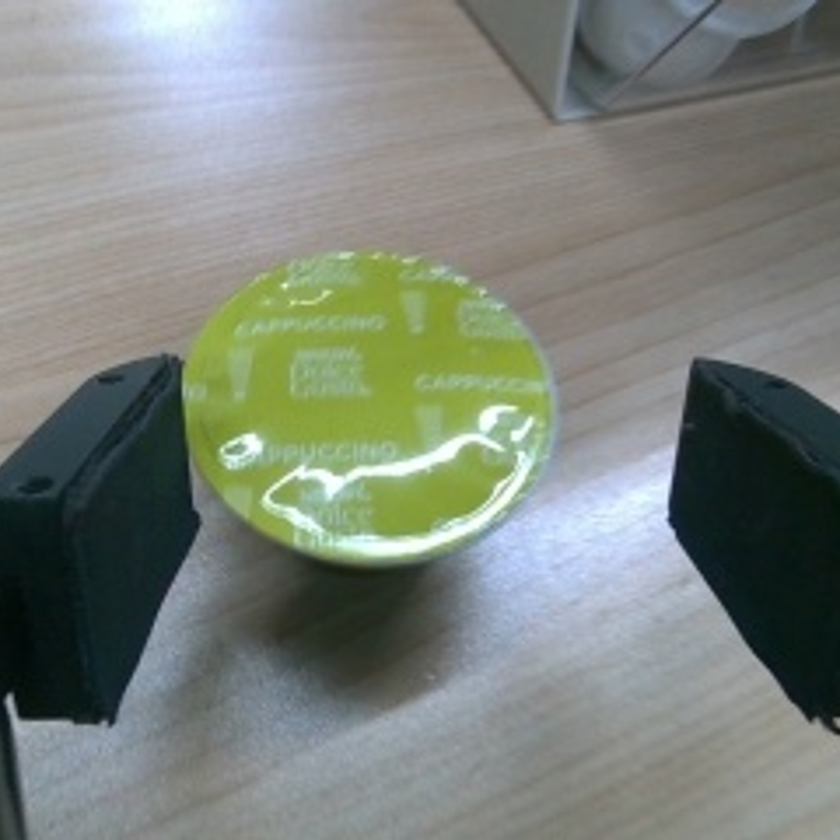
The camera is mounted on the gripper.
Hey, how wide's the green-lidded cappuccino capsule?
51 mm.

What's the camera's distance to the green-lidded cappuccino capsule?
107 mm.

